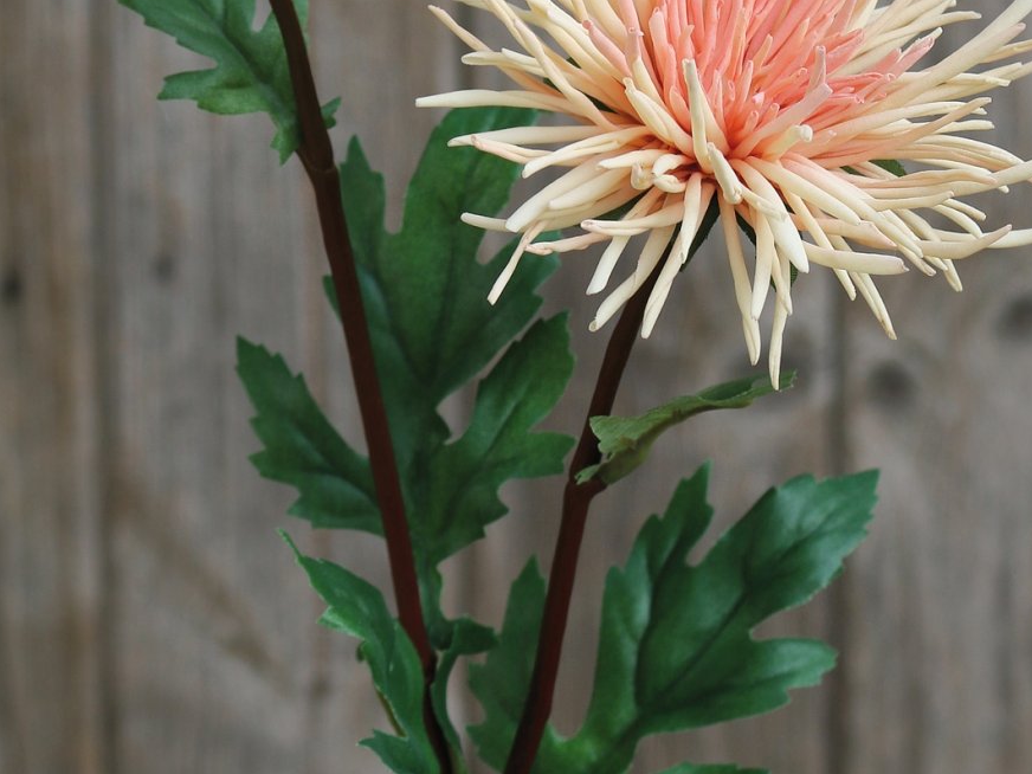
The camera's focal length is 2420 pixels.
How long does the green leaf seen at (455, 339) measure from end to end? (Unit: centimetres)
10.8
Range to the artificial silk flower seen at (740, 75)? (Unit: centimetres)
42.8
